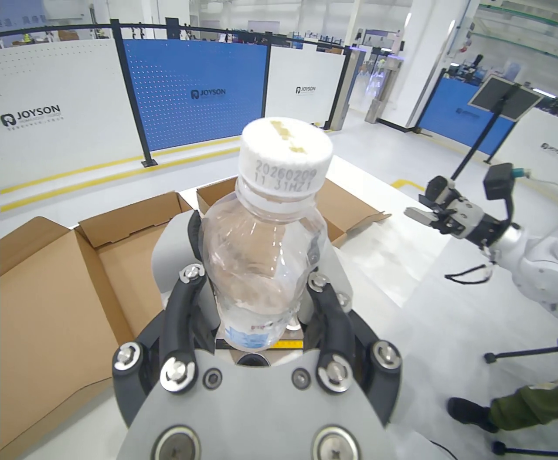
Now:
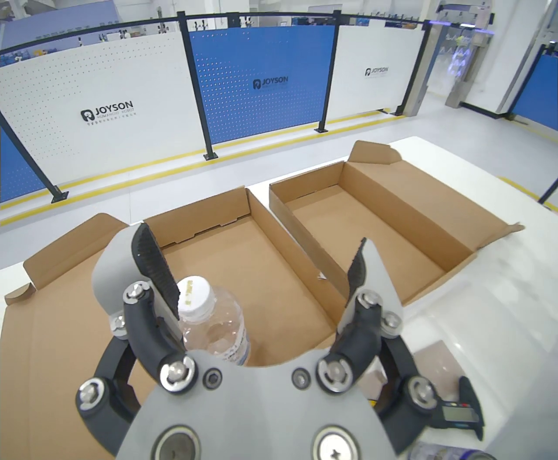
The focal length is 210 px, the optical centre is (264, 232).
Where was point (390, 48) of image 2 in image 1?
[317, 69]
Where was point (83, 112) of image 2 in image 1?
[3, 116]
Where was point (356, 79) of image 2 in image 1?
[288, 96]
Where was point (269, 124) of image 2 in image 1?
[209, 133]
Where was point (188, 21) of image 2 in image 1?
[123, 28]
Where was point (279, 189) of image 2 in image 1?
[205, 193]
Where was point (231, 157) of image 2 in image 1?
[171, 164]
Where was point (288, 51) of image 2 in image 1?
[224, 65]
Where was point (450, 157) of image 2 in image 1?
[348, 166]
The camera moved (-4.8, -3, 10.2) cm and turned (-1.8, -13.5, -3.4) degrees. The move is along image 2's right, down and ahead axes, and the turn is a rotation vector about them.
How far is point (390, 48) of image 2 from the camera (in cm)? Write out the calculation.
Same point in image 1: (317, 69)
Lens distortion: too large to triangulate
Depth ~ 248.9 cm
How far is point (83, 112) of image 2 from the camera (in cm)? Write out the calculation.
Same point in image 1: (3, 116)
Lens distortion: too large to triangulate
Depth ~ 156.5 cm
